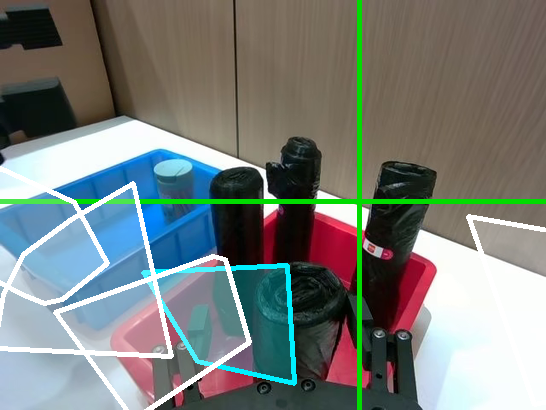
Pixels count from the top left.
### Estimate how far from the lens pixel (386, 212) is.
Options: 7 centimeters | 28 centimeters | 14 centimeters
28 centimeters

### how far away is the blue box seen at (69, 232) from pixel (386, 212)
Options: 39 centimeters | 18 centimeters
39 centimeters

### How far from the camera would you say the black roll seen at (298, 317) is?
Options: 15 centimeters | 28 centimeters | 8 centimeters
15 centimeters

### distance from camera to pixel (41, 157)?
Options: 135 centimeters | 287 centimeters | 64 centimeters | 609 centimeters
64 centimeters

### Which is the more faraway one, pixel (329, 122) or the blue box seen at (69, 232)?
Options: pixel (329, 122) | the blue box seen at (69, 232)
pixel (329, 122)

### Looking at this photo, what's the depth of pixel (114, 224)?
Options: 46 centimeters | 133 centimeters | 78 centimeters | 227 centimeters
46 centimeters

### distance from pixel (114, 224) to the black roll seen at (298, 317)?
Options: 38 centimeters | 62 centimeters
38 centimeters

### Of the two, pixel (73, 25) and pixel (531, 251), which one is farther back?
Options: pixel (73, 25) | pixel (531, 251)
pixel (73, 25)

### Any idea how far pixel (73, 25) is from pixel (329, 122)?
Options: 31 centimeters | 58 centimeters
58 centimeters

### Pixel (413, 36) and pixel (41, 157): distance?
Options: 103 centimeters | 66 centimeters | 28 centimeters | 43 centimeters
66 centimeters

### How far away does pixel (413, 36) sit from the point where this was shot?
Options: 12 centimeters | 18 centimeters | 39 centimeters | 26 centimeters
39 centimeters

